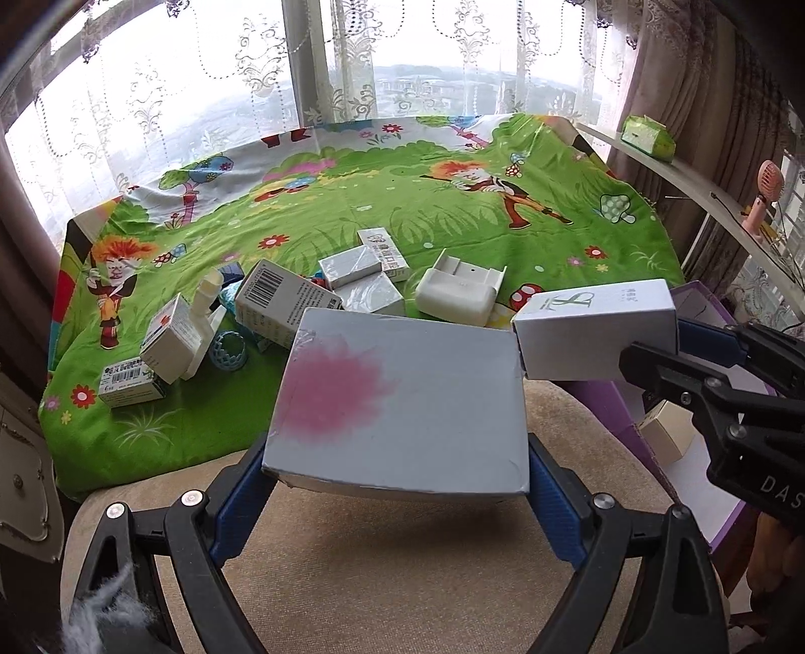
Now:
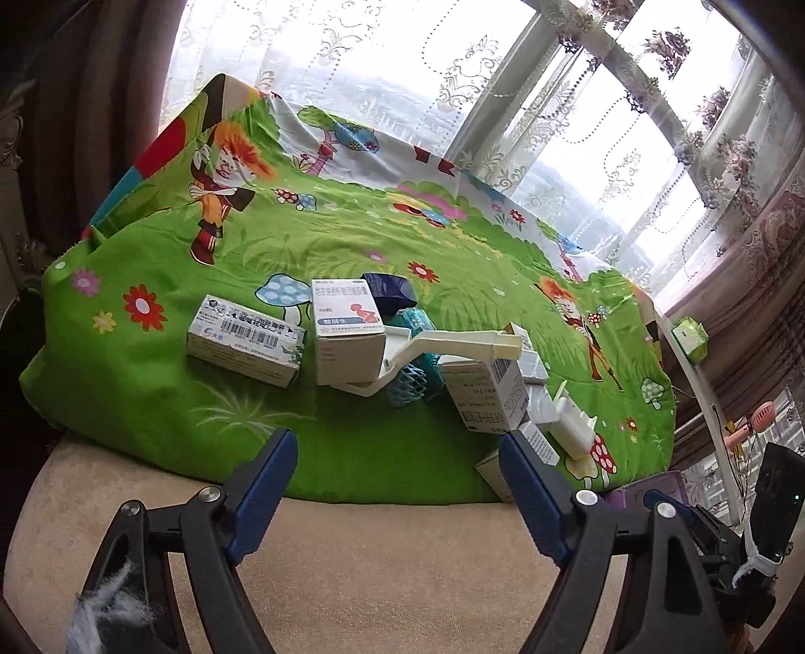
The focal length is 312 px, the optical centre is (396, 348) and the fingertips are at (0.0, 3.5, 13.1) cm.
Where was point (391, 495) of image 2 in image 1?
[236, 444]
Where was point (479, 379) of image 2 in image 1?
[251, 313]
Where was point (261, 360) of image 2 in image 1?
[134, 388]
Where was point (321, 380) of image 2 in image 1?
[168, 379]
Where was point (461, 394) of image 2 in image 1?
[264, 332]
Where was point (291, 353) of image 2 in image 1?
[147, 373]
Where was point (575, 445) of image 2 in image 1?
[454, 311]
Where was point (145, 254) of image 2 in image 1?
[75, 366]
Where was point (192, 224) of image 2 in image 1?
[97, 328]
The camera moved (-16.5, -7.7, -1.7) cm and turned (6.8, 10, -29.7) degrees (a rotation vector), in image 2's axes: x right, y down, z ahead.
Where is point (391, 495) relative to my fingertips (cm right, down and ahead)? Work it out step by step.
Match in image 1: (236, 444)
Lens distortion: too large to triangulate
Estimated depth: about 17.9 cm
Right of the camera: about -0.4 cm
Down from the camera: about 9.2 cm
From the fingertips = (right, down, depth) - fingertips = (-0.4, 9.2, 17.9) - (0.0, 3.5, 13.1) = (-0.4, 5.7, 4.8) cm
Between the fingers? no
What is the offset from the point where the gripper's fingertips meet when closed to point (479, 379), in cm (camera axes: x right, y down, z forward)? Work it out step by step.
Match in image 1: (251, 313)
Lens distortion: small
With the camera's turn undone = (251, 313) rotated by (-6.8, -10, 29.7) degrees = (216, 261)
Parallax in x = 216 - 479 = -263 px
Pixels from centre = 216 - 396 = -180 px
Depth = (focal length * move right - pixels from centre * move ahead) / parallax = (312 * (-16.5) - (-180) * (-1.7)) / (-263) = (-5148 - 306) / (-263) = -5454 / (-263) = 20.7 cm
Right of the camera = (x - centre x) * depth / focal length = (479 - 396) * 20.7 / 312 = 5.5 cm
Down from the camera = (y - centre y) * depth / focal length = (379 - 348) * 20.7 / 312 = 2.1 cm
From the fingertips = (right, down, depth) - fingertips = (5.5, 2.1, 20.7) - (0.0, 3.5, 13.1) = (5.5, -1.4, 7.6) cm
Between the fingers? no
